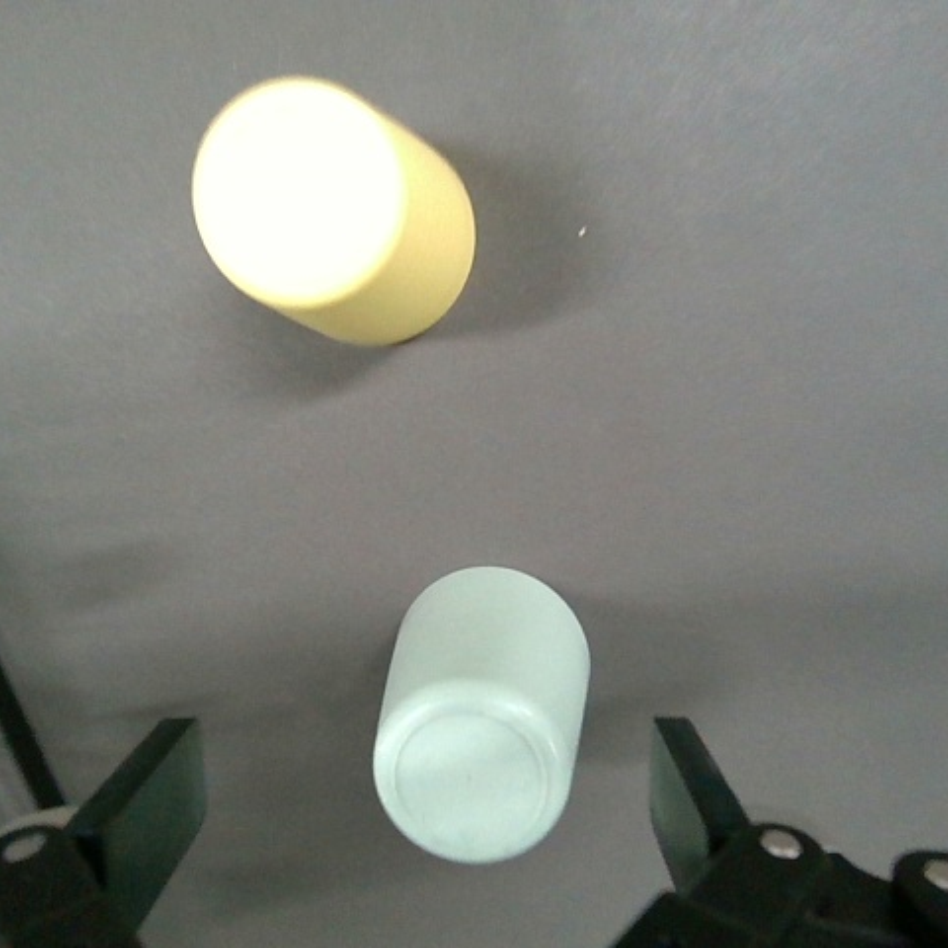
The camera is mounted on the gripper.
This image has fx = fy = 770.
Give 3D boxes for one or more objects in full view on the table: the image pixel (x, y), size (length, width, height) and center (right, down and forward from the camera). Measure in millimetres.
- yellow cup: [315, 202]; [67, 59, 81]; [-37, -73, 231] mm
- white plastic cup: [484, 696]; [63, 61, 85]; [6, 71, 250] mm

